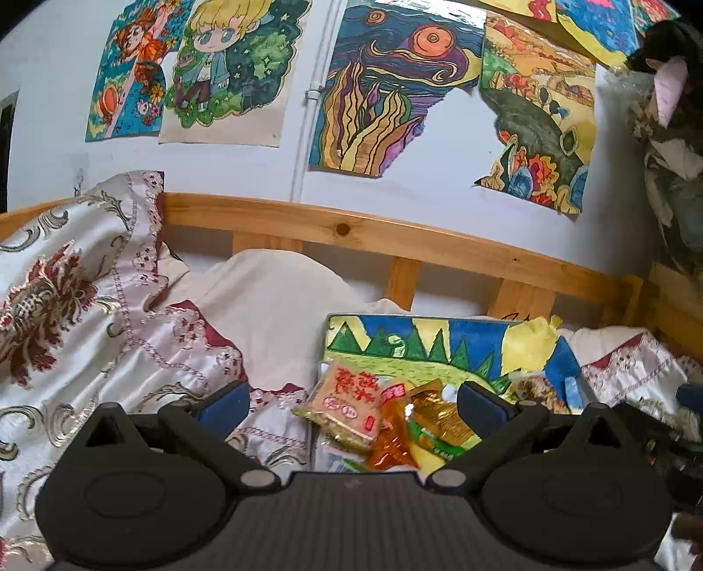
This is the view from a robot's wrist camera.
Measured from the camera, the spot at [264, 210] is 19 in away.
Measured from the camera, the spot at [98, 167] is 20 in away.
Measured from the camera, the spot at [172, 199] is 19 in away.
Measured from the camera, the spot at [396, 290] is 20 in away.
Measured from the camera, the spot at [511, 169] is 19 in away.
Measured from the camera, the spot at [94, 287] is 12 in away.
